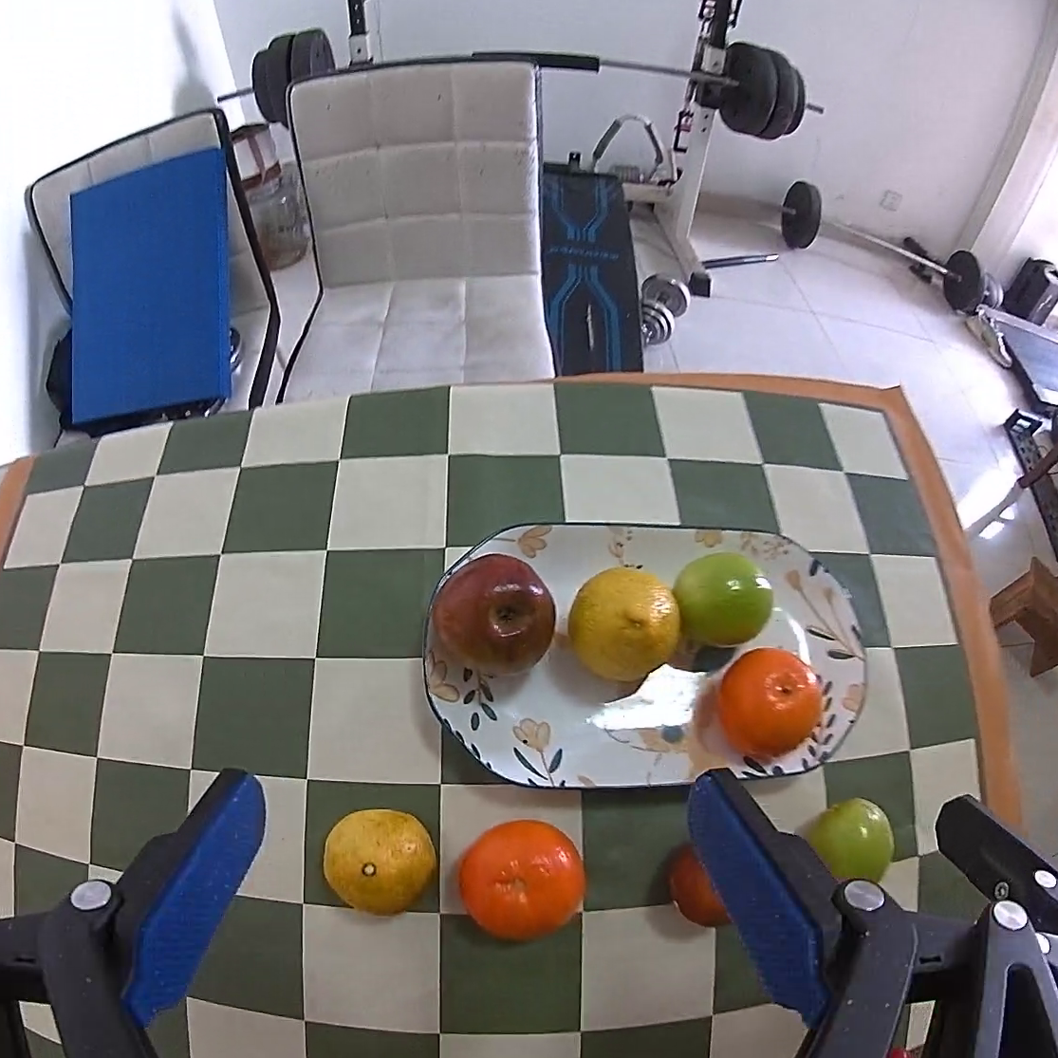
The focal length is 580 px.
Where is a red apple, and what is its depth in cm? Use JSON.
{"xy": [491, 614], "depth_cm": 28.8}
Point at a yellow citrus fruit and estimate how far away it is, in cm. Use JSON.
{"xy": [622, 619], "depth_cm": 27.9}
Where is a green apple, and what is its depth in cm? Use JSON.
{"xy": [723, 593], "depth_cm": 29.9}
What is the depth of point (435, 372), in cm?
82.9
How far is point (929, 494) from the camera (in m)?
0.385
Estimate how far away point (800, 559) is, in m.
0.338
